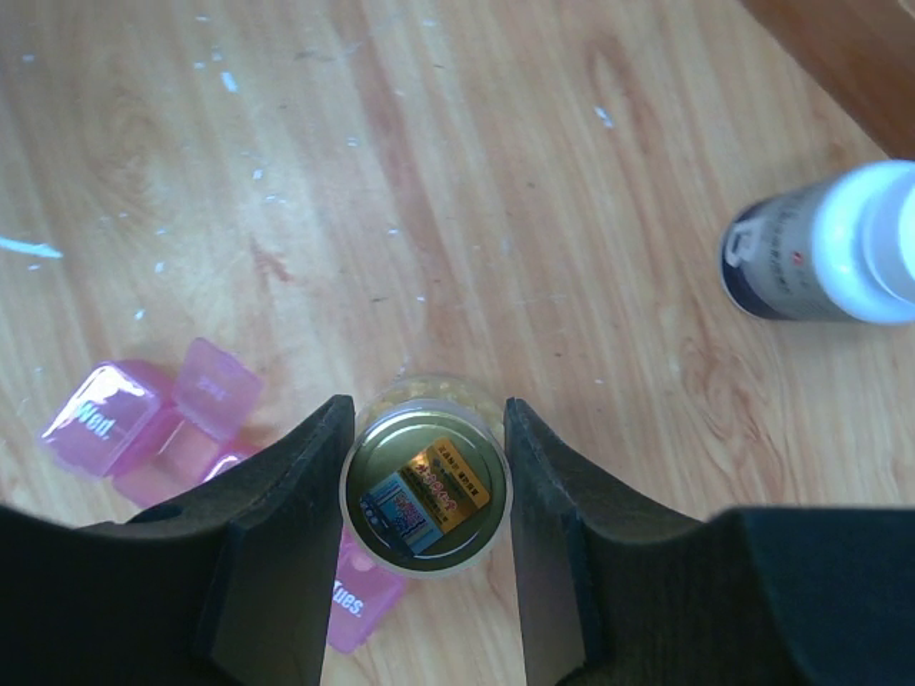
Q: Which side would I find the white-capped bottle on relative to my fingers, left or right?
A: right
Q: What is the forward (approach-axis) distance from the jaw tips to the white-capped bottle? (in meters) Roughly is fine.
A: about 0.05 meters
